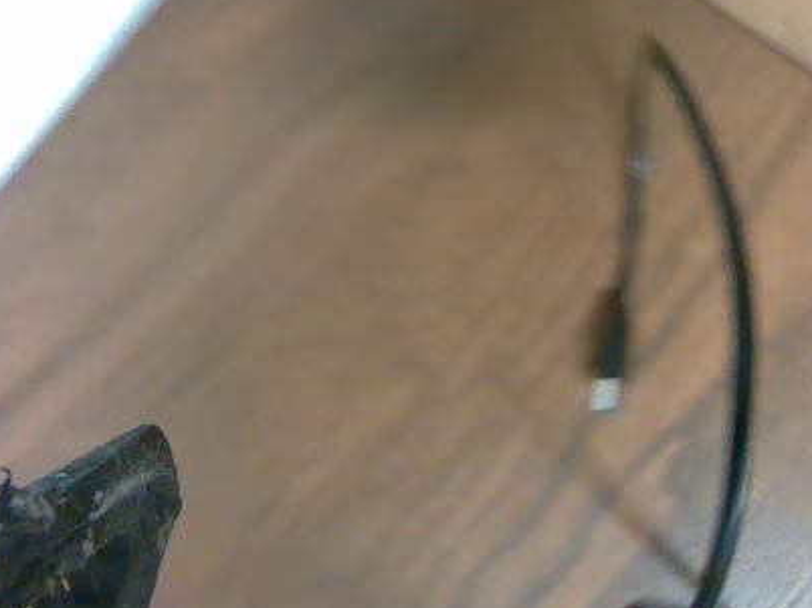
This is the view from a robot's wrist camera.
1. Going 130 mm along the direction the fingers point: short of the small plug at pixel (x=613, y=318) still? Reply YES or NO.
YES
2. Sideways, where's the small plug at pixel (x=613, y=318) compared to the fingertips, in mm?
right 52 mm
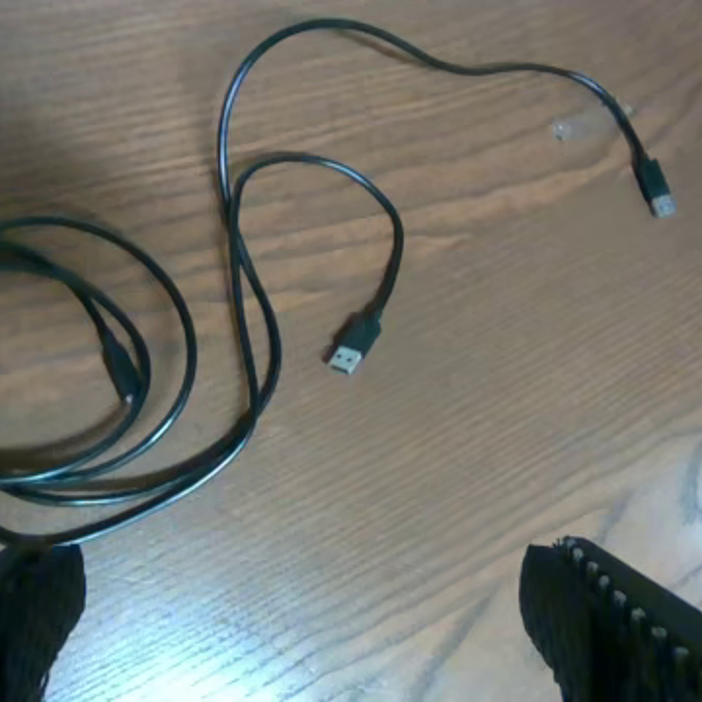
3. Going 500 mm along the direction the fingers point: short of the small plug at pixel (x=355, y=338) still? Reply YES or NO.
NO
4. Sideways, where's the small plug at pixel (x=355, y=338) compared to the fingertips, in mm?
right 25 mm
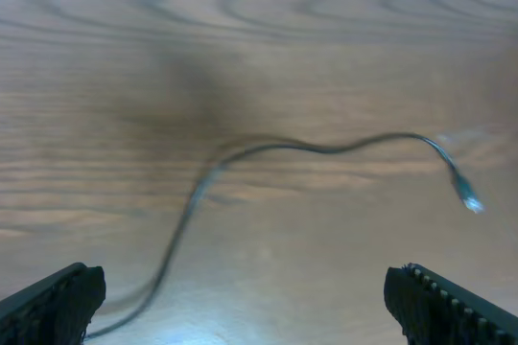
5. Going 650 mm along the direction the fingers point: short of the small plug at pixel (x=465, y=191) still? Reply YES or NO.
NO
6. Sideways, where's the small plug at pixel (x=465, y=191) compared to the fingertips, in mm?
right 280 mm
